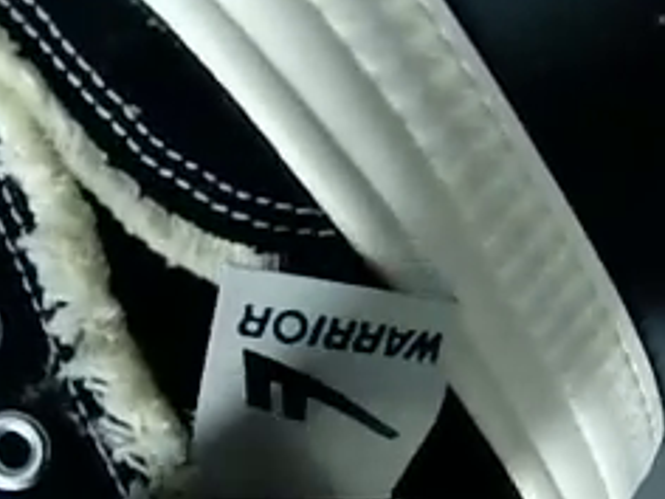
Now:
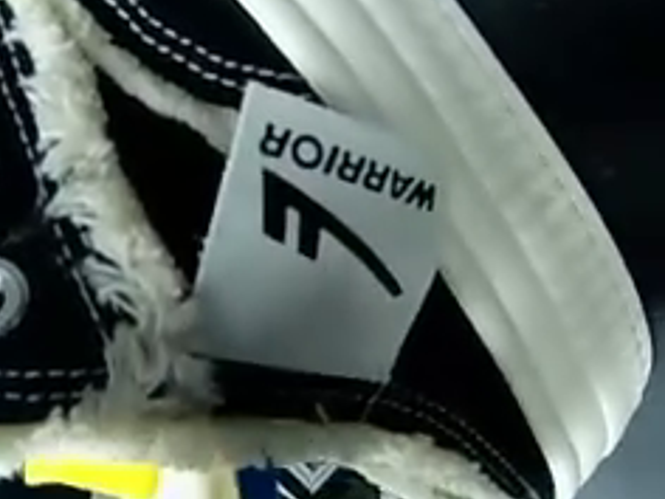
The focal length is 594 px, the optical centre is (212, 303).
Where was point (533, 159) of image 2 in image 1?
[563, 262]
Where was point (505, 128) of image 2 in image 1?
[540, 236]
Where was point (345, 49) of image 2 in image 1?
[368, 167]
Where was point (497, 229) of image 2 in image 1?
[524, 350]
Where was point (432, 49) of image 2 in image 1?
[466, 154]
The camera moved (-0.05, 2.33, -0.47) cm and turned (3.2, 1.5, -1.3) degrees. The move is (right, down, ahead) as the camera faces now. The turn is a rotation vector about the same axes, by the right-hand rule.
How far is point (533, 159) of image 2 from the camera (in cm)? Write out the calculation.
Match in image 1: (563, 262)
Lens distortion: too large to triangulate
Depth by eye ≈ 8.4 cm
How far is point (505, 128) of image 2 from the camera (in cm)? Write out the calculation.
Match in image 1: (540, 236)
Lens distortion: too large to triangulate
Depth by eye ≈ 8.3 cm
